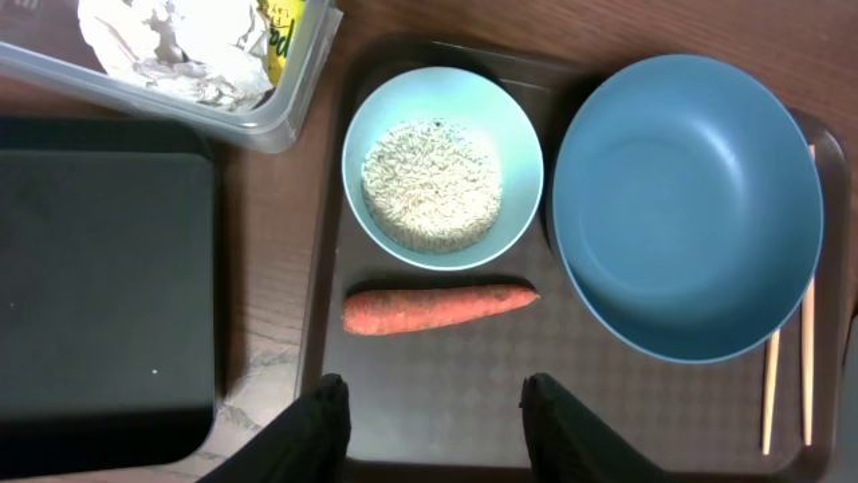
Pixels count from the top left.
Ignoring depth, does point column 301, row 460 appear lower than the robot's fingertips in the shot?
Yes.

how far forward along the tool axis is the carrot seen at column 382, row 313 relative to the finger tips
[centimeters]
Still 14.8 cm.

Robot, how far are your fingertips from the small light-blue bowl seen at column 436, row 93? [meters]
Something like 0.221 m.

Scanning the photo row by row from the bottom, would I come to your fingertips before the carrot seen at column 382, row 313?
Yes.

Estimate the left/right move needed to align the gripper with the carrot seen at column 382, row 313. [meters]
0.030 m to the left.

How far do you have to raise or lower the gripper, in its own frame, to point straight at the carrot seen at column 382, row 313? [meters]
The TCP, moving up or down in the gripper's frame to center on the carrot seen at column 382, row 313, needs to go 0.083 m down.

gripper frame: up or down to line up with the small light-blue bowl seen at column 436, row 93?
Move up.

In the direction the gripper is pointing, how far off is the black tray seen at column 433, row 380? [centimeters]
15.4 cm more.

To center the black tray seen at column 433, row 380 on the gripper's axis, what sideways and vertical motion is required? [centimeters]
The gripper should go 0.1 cm to the right and 14.2 cm down.

